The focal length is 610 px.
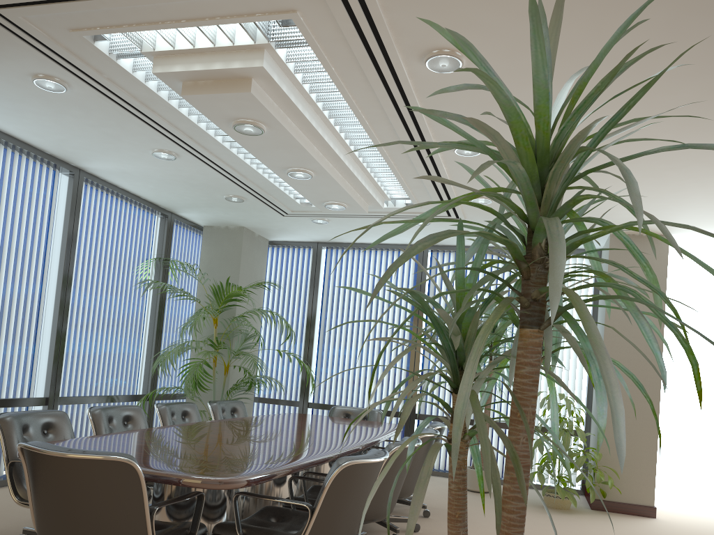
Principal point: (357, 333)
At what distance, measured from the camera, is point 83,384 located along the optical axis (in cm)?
647

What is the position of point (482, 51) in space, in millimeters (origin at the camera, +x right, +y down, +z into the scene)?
(665, -1495, 3269)

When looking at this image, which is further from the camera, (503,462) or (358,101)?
(503,462)

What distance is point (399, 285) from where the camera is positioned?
8.42m

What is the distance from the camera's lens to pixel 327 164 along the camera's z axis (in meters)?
4.91

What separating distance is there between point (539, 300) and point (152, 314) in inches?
274

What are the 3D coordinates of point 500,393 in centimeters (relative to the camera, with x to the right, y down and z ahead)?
(185, 79, 794)

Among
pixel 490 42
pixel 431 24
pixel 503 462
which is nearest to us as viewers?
pixel 431 24

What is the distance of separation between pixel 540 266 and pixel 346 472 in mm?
2136

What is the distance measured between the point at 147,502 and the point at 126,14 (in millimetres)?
2470

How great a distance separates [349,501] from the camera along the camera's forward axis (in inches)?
124

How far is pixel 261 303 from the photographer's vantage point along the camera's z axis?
28.7 feet

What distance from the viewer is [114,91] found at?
4140mm

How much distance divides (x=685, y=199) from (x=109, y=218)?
18.9 feet

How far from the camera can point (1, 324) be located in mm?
5482

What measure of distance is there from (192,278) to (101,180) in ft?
7.47

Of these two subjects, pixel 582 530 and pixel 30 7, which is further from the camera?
pixel 582 530

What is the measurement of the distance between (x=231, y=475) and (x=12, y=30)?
277 cm

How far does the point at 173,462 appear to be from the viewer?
315 centimetres

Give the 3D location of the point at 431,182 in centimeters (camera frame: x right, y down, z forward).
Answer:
(68, -135, 555)

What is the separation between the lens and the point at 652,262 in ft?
22.0

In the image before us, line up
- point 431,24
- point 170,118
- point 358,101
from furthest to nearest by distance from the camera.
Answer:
point 170,118
point 358,101
point 431,24
